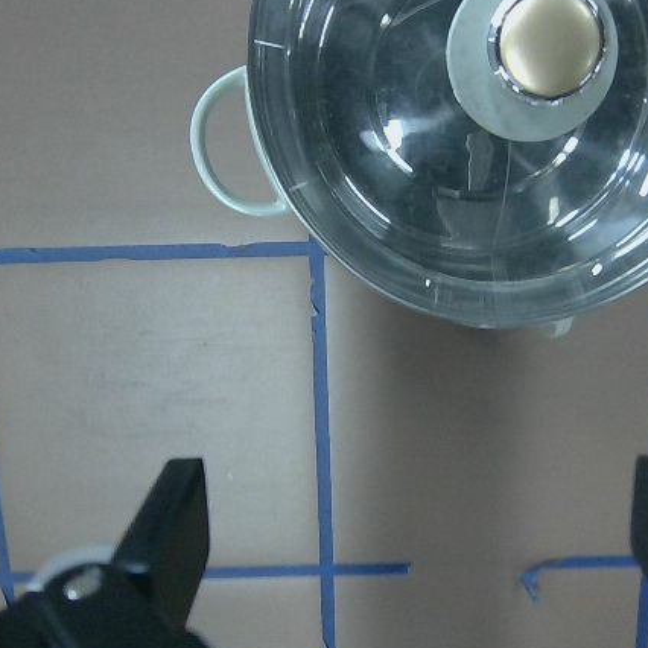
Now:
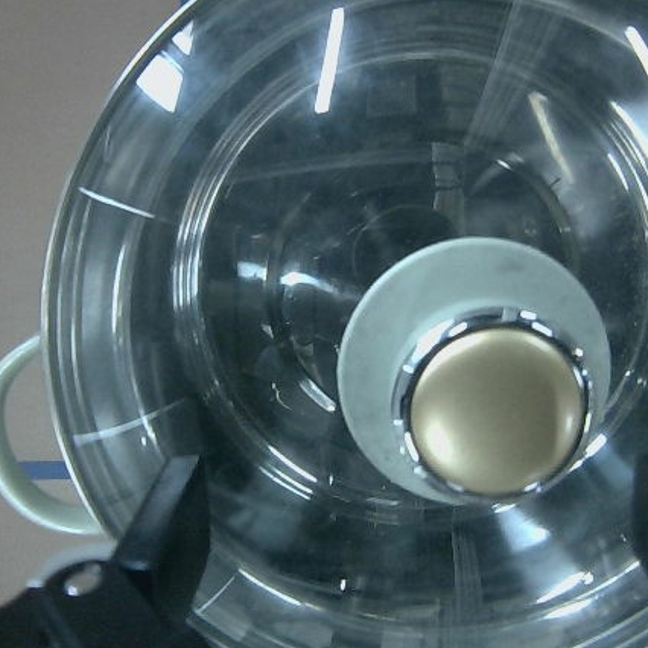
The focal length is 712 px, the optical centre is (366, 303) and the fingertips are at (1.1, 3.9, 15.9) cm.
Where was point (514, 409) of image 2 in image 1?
[562, 37]
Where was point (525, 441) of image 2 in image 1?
[569, 55]
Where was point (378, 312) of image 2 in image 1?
[472, 9]
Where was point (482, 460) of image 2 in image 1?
[545, 71]
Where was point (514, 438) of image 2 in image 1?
[562, 54]
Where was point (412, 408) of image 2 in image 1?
[500, 48]
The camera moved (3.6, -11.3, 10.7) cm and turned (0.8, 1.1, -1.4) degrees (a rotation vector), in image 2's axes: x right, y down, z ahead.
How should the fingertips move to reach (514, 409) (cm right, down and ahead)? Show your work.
Match in image 1: (562, 37)
Lens distortion: small
Without the rotation = (562, 37) rotated by (-0.8, -1.1, 1.4) degrees = (553, 54)
Shift in y = 54 − 409 = -355 px
Pixels from centre = 54 − 303 = -249 px
Depth = (focal length × move down − pixels from centre × move ahead) / shift = (712 × (-11.3) − (-249) × 10.7) / (-355) = (-8045.6 − (-2664.3)) / (-355) = -5381.3 / (-355) = 15.2 cm
Right of the camera = (x − centre x) × depth / focal length = (514 − 366) × 15.2 / 712 = 3.2 cm
Down from the camera = (y − centre y) × depth / focal length = (409 − 303) × 15.2 / 712 = 2.3 cm
Offset = (right, down, depth) − fingertips = (3.2, 2.3, 15.2) − (1.1, 3.9, 15.9) = (2.1, -1.6, -0.7) cm
Would the fingertips close on that exact spot? maybe
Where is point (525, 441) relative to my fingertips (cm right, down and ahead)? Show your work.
Match in image 1: (569, 55)
Lens distortion: small
Without the rotation = (569, 55) rotated by (-0.8, -1.1, 1.4) degrees = (559, 72)
Shift in y = 72 − 441 = -369 px
Pixels from centre = 72 − 303 = -231 px
Depth = (focal length × move down − pixels from centre × move ahead) / shift = (712 × (-11.3) − (-231) × 10.7) / (-369) = (-8045.6 − (-2471.7)) / (-369) = -5573.9 / (-369) = 15.1 cm
Right of the camera = (x − centre x) × depth / focal length = (525 − 366) × 15.1 / 712 = 3.4 cm
Down from the camera = (y − centre y) × depth / focal length = (441 − 303) × 15.1 / 712 = 2.9 cm
Offset = (right, down, depth) − fingertips = (3.4, 2.9, 15.1) − (1.1, 3.9, 15.9) = (2.3, -1.0, -0.8) cm
Would the fingertips close on that exact spot? maybe
